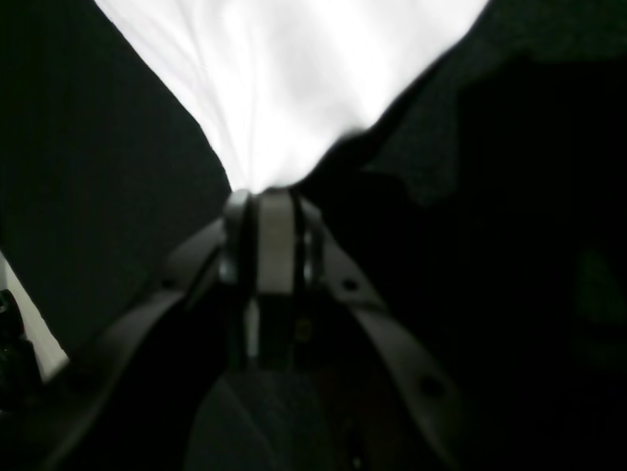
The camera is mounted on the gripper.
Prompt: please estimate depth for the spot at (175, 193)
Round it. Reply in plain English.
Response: 22 cm, roughly.

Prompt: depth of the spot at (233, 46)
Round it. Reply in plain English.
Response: 16 cm from the camera.

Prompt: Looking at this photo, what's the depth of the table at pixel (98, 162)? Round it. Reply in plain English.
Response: The depth is 27 cm.

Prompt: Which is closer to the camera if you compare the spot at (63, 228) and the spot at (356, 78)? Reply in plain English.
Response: The spot at (356, 78) is nearer the lens.

